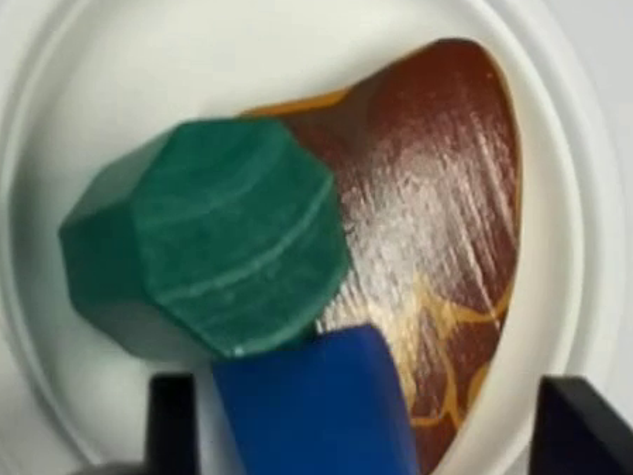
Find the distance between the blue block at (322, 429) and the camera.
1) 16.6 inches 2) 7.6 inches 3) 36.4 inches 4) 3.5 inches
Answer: 2
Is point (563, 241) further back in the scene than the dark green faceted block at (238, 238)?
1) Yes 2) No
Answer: 1
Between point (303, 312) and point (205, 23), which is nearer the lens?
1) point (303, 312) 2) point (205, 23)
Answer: 1
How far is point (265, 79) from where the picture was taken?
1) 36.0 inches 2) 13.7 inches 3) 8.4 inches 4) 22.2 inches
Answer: 3
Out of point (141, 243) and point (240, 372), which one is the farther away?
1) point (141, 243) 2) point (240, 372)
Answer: 2
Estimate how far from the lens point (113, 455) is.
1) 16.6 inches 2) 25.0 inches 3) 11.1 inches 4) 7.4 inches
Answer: 4
